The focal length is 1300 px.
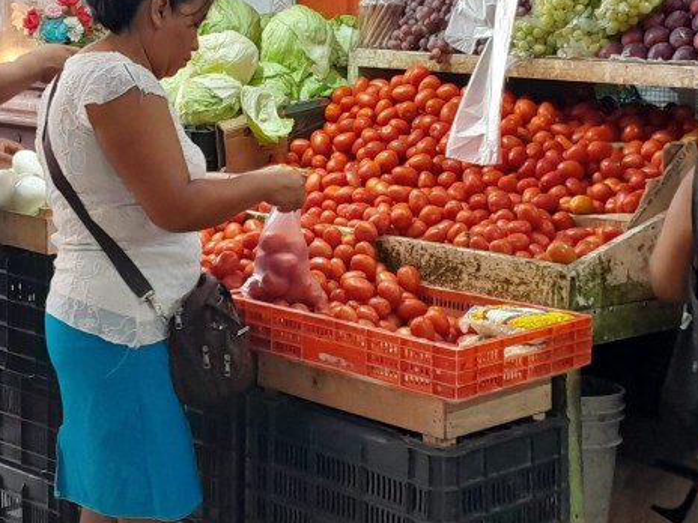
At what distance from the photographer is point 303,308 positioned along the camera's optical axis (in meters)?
3.25

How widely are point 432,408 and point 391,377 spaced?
0.12 metres

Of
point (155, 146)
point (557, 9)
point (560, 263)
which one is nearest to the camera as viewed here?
point (155, 146)

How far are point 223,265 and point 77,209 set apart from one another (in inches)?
29.8

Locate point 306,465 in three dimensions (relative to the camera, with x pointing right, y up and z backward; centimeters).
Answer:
(-10, -49, -315)

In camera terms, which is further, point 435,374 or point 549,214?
point 549,214

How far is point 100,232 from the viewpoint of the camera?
2.83 meters

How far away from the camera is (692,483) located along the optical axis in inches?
145

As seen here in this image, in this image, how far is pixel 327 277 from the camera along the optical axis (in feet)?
11.4

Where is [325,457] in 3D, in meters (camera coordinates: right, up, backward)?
(-0.06, -0.46, -3.10)

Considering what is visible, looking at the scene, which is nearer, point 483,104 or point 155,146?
point 155,146

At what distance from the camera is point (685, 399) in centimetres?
314

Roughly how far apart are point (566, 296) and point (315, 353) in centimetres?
66

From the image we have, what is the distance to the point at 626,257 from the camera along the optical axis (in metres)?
3.40

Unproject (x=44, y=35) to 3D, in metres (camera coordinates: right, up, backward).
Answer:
(-1.31, 0.98, -5.50)

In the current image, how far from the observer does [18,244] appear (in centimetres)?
388

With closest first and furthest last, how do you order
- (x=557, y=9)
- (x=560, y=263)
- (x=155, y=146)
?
1. (x=155, y=146)
2. (x=560, y=263)
3. (x=557, y=9)

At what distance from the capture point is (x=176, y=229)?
9.08 feet

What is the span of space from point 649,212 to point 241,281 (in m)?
1.11

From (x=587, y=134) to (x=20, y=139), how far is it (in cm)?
306

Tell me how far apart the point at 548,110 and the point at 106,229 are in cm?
181

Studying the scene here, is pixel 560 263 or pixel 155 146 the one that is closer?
pixel 155 146

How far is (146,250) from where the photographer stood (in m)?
2.86
